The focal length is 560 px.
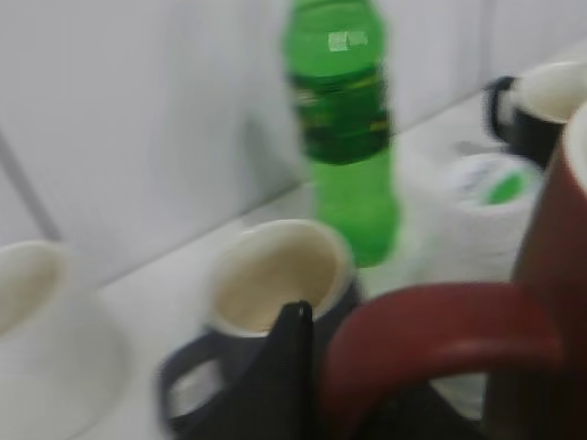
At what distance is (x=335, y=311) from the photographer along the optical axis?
0.27 metres

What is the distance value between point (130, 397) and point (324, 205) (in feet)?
0.55

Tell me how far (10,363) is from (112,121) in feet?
0.52

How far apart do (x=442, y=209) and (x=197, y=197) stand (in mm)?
284

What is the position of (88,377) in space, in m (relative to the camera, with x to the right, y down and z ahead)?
(-0.115, 0.089, 0.328)

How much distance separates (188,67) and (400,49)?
0.18 metres

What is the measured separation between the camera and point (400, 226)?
399 millimetres

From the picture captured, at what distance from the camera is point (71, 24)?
12.99 inches

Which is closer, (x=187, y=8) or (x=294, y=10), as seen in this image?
(x=294, y=10)

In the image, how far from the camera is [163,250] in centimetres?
44.2

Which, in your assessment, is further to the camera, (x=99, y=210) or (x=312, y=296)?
(x=99, y=210)

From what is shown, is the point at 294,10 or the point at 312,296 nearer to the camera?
the point at 294,10

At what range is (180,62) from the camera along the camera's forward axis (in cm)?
37.1

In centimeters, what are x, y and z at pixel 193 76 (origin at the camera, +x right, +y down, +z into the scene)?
(-6.8, -9.7, 38.0)

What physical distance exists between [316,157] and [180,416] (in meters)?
0.16

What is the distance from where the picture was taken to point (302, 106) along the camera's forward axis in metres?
0.31

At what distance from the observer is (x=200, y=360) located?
0.28 metres

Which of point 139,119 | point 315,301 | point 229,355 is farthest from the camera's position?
point 139,119

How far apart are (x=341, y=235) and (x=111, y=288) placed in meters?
0.18

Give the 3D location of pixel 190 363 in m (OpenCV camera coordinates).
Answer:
(-0.050, 0.070, 0.282)

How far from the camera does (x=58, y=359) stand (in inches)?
12.21

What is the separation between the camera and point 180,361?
283 mm

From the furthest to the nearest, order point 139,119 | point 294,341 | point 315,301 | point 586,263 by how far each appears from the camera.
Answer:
point 139,119, point 315,301, point 294,341, point 586,263
